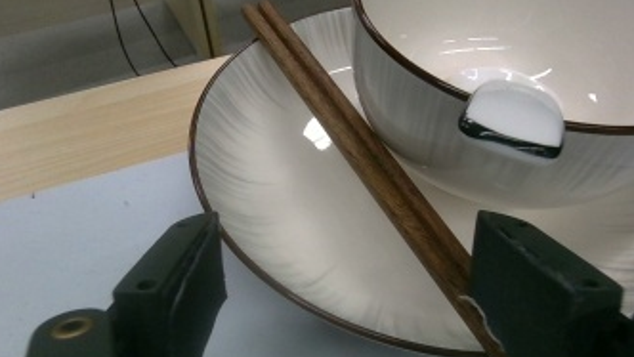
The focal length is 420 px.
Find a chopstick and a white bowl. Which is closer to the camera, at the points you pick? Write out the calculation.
Chopstick: pixel (434, 249), depth ≈ 11.8 cm
White bowl: pixel (562, 71), depth ≈ 15.9 cm
Depths: 11.8 < 15.9
Answer: chopstick
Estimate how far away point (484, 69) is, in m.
0.165
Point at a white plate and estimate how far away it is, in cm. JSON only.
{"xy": [312, 235], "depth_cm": 15.5}
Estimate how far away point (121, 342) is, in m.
0.066
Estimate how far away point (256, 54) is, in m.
0.187
